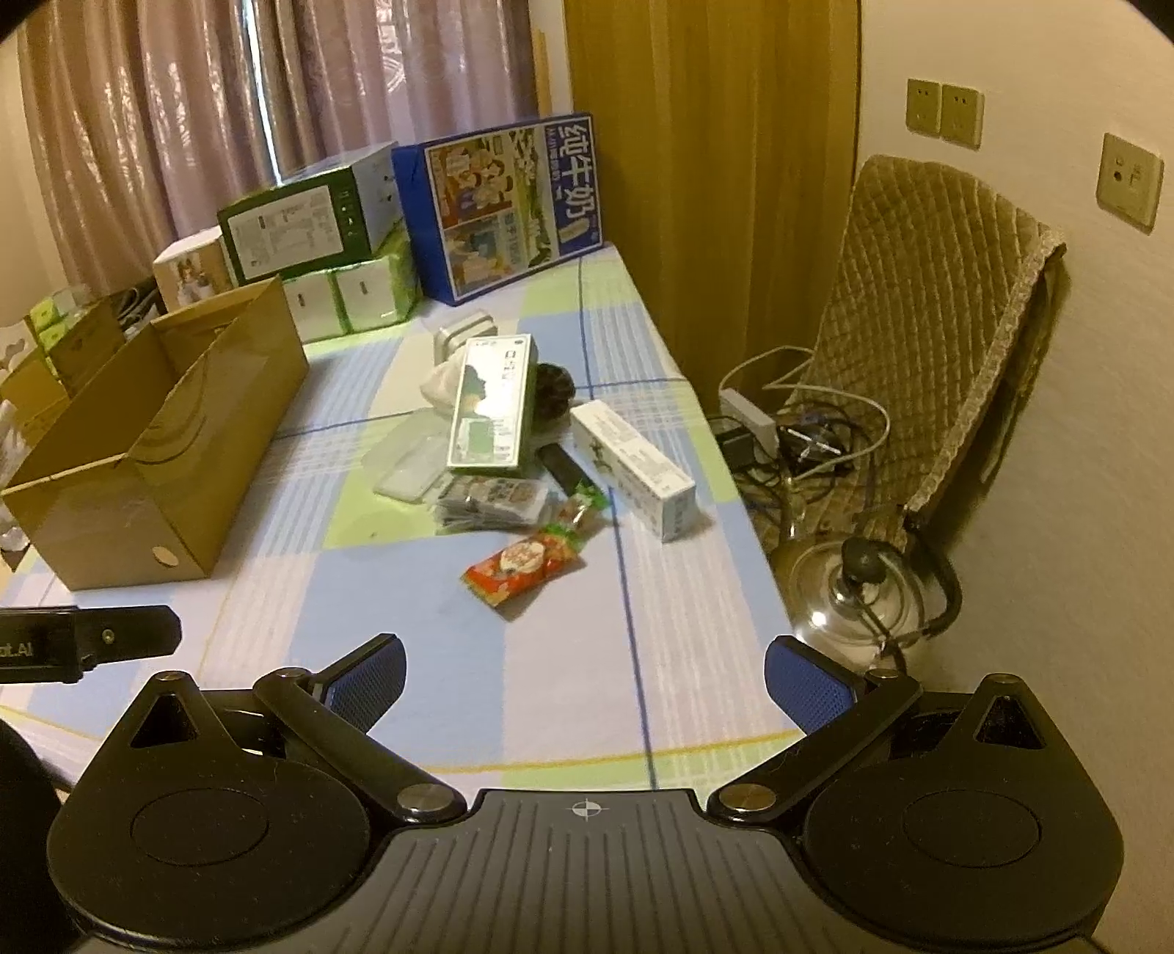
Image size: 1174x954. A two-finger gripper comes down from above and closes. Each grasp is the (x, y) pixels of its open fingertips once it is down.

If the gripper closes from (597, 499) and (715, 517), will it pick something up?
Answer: Yes

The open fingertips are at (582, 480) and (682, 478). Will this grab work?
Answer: Yes

